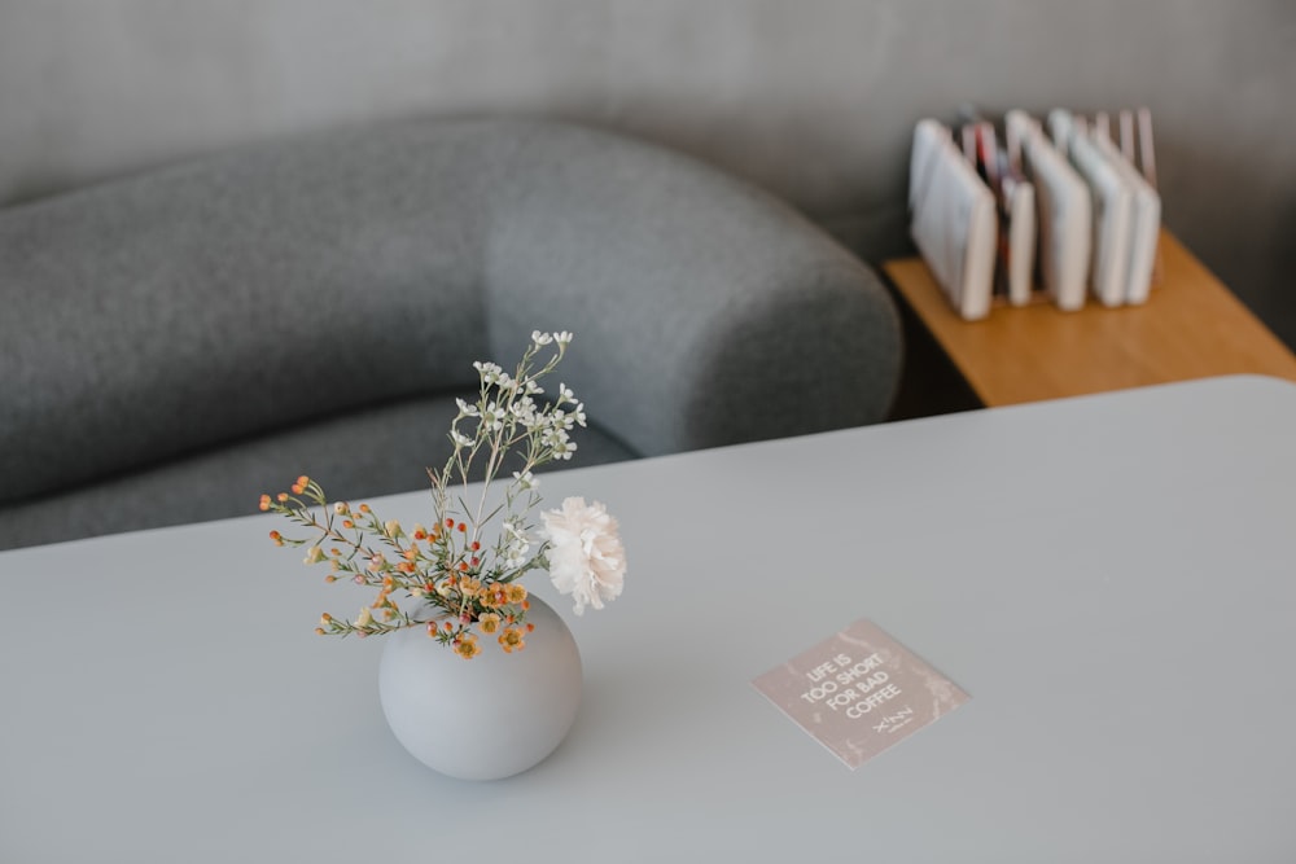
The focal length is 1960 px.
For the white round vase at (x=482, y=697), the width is 0.11 meters.
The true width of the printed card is 0.09 meters.
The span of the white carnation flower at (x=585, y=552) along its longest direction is 0.06 meters.
